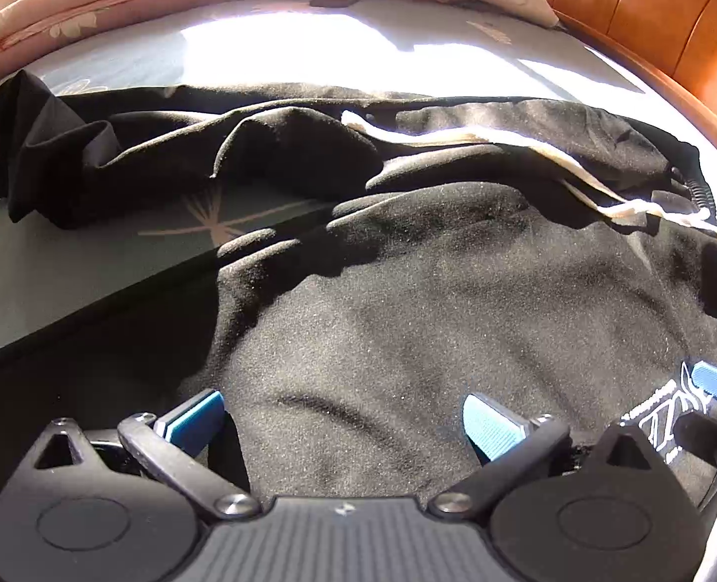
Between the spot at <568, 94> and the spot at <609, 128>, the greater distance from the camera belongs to the spot at <568, 94>.
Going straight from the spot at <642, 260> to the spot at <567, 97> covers 337 millimetres.
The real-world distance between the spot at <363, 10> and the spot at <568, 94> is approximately 419 millimetres.
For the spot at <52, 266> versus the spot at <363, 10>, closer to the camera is the spot at <52, 266>.
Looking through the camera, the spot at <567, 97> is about 409 millimetres away.
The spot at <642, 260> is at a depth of 203 millimetres.
